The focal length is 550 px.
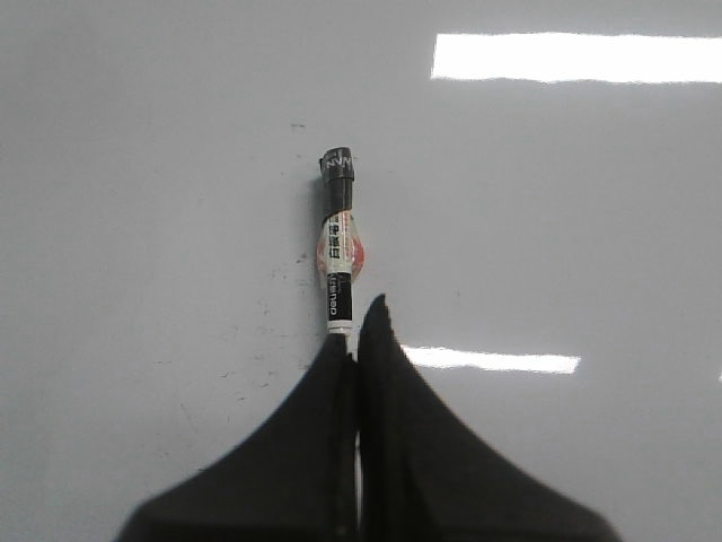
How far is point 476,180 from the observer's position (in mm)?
367

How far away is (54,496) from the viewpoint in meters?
0.319

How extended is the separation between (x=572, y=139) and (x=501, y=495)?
349 mm

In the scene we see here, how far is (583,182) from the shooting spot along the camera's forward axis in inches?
14.44

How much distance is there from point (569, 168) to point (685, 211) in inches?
3.08

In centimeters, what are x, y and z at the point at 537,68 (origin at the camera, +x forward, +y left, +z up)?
(38.6, -12.2, 12.3)

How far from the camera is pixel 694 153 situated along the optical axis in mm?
372

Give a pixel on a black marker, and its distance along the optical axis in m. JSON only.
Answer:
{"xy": [337, 248], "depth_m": 0.304}

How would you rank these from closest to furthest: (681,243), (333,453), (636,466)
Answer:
(333,453), (636,466), (681,243)

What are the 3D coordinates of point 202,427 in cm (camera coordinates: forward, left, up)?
(32.8, 9.4, -10.7)

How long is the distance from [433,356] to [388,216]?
94 millimetres

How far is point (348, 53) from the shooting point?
387 mm

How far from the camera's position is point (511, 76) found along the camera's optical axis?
38.5 cm

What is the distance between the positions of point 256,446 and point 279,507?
18mm

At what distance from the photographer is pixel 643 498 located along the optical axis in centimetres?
32.0

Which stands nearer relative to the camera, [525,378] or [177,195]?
[525,378]

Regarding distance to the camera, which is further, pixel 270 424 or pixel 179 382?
pixel 179 382

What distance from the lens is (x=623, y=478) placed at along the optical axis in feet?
1.059
